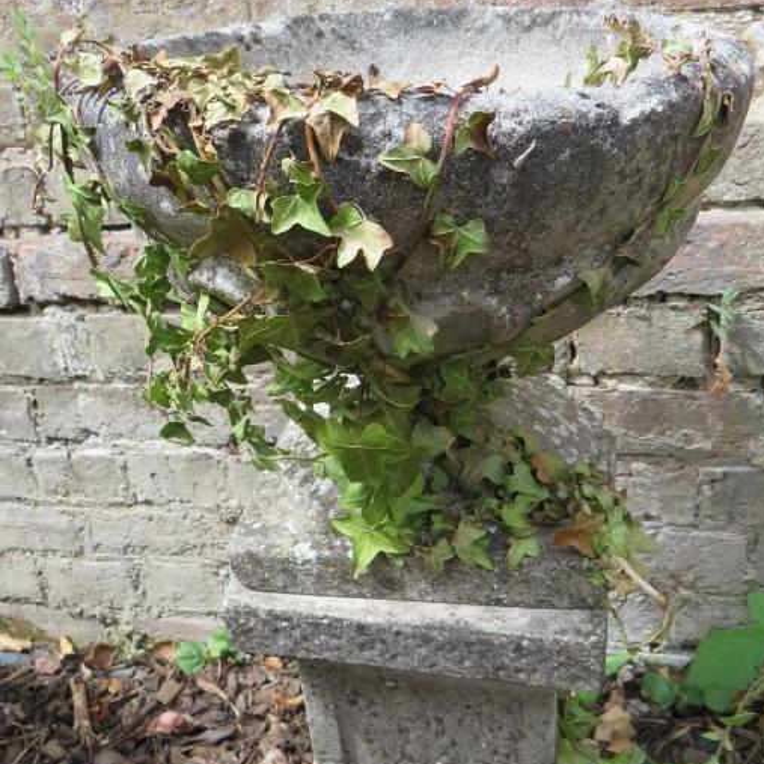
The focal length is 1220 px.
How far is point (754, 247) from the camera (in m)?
0.997
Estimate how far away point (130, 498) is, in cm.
123.9
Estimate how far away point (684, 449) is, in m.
1.084
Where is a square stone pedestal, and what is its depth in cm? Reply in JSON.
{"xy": [437, 716], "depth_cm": 86.8}
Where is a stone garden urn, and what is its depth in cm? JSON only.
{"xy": [463, 633], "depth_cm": 77.4}
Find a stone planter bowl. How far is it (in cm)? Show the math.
Position in the image: (531, 180)
Edges: (101, 134), (721, 166)
Size in the image = √((721 − 101)² + (166 − 134)²) = 621 px
Real size ≈ 32.8 cm
Depth = focal length × real size / size in the image = 1220 × 32.8 / 621 = 64.4 cm
